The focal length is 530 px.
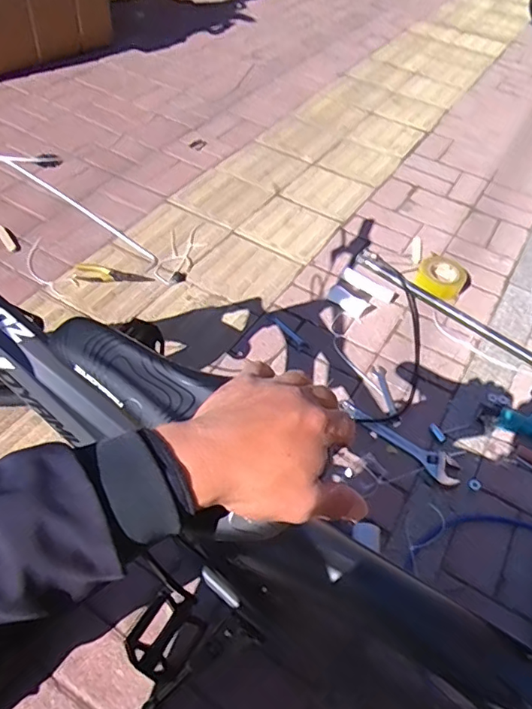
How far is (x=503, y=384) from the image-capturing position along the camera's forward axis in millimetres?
1244

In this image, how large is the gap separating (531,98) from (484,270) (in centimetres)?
115.9

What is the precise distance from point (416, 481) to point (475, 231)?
0.883 m

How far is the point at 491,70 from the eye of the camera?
2270 millimetres

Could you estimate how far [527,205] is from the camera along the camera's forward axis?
1.704 meters

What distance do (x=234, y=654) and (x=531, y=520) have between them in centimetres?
62.3

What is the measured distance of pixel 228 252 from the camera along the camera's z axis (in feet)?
4.759

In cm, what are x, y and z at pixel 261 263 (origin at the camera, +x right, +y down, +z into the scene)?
(-1.3, -24.4, 143.3)

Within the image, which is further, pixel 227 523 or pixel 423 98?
pixel 423 98

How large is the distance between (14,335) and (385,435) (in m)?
0.802

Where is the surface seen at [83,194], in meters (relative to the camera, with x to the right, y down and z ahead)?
(-0.538, -0.471, 1.568)

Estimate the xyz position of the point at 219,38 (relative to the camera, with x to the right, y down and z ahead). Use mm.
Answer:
(-190, -1275, 2144)

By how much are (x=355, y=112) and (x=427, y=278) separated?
890 millimetres

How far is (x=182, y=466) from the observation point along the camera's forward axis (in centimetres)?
31.7

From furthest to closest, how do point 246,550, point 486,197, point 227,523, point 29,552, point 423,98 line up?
point 423,98 > point 486,197 > point 246,550 > point 227,523 > point 29,552

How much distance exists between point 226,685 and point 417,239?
1230 millimetres

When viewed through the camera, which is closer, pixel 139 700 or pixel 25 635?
pixel 25 635

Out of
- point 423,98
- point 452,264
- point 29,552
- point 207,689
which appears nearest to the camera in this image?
point 29,552

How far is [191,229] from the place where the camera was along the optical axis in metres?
1.493

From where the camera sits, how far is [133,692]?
799mm

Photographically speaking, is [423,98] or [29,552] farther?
[423,98]

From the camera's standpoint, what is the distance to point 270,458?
34.2cm

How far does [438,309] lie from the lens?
1386 mm
